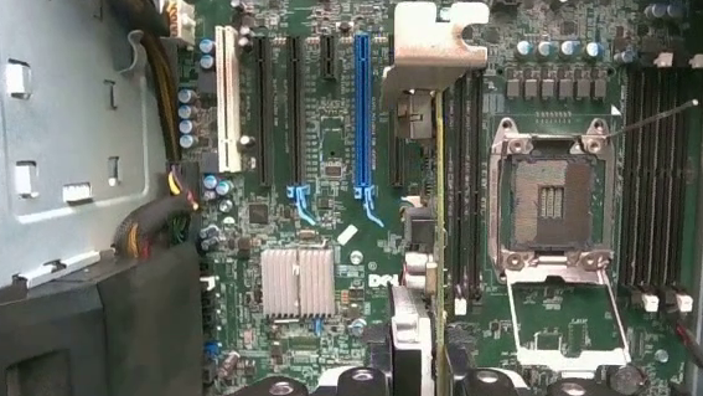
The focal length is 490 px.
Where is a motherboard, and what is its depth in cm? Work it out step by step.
Location: (320, 162)
Endpoints: (185, 151), (698, 163)
Size in the image = √((698 - 185)² + (163 - 151)²) = 513 px
Actual size ≈ 31.7 cm
Distance = focal length · actual size / size in the image = 490 · 31.7 / 513 = 30.3 cm
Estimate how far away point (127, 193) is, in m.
0.259
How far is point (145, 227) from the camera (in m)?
0.240
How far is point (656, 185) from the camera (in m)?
0.298
